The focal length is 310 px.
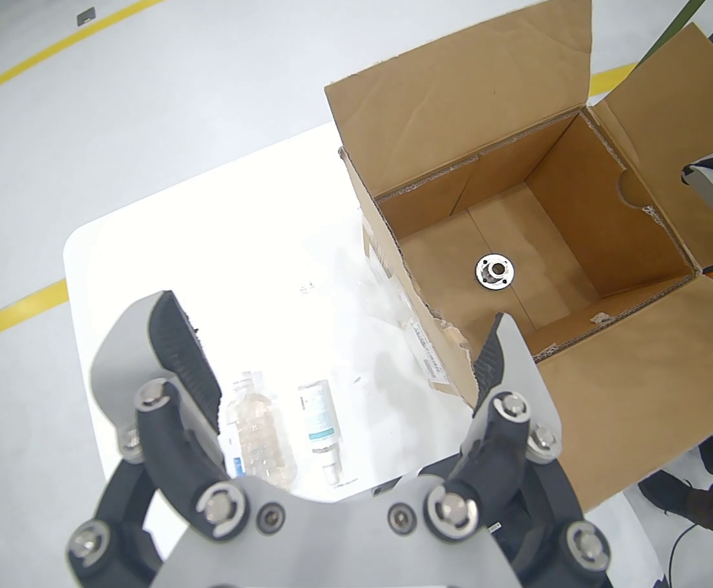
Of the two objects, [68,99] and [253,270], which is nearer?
[253,270]

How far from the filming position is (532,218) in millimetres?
508

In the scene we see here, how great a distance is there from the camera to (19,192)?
44.63 inches

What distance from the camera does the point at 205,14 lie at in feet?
4.317

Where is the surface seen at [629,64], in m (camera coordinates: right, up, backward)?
(1.230, 1.032, -1.333)

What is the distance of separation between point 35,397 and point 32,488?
13.27 inches

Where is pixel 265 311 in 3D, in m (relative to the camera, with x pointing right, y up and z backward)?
(-0.148, -0.028, -0.498)

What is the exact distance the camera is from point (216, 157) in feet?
3.840

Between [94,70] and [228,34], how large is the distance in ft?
2.046

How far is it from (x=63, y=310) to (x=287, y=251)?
49.24 inches

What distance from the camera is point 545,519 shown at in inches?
2.92

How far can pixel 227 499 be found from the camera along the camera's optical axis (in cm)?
6.0

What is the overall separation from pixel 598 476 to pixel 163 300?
0.323 m

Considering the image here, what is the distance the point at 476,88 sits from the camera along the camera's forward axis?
0.327 metres

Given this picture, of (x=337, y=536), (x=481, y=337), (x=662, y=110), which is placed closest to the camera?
(x=337, y=536)

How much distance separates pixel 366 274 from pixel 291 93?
1.104 m

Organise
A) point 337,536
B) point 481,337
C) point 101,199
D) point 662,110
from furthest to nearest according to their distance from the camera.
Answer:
point 101,199
point 481,337
point 662,110
point 337,536

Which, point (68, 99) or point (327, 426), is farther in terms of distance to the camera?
point (68, 99)

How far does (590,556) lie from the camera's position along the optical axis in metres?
0.062

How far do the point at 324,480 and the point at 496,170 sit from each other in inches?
19.60

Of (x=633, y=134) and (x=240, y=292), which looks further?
(x=240, y=292)

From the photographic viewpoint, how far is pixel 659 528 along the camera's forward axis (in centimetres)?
66.2

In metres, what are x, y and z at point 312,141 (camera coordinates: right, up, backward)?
(-0.080, 0.279, -0.563)
